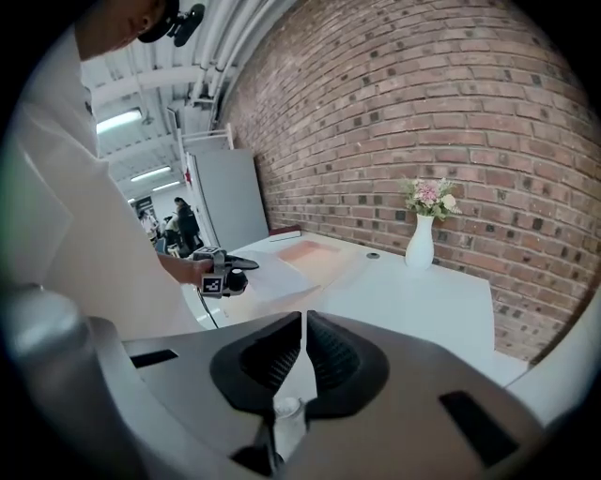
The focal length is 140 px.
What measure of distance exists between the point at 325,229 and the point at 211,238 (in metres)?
1.04

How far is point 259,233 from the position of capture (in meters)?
1.50

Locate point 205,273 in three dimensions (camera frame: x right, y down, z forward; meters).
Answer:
(-0.245, 0.086, 0.314)

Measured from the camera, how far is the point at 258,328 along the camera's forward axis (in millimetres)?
75

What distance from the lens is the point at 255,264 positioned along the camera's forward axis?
45.4 cm

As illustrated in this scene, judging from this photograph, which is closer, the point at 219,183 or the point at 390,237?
the point at 390,237

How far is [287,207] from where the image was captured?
1236 mm

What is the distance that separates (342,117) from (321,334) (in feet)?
2.85

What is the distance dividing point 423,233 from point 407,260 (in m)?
0.13

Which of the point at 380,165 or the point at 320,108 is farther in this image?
the point at 320,108

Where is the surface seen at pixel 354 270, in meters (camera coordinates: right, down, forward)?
(0.216, 0.128, 0.557)

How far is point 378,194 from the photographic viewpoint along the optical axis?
0.61m

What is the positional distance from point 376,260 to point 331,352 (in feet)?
2.02

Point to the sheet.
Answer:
(275, 277)

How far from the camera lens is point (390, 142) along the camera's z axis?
18.70 inches

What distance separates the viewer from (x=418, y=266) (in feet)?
1.52

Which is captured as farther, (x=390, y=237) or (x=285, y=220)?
(x=285, y=220)

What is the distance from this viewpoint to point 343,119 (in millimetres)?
582
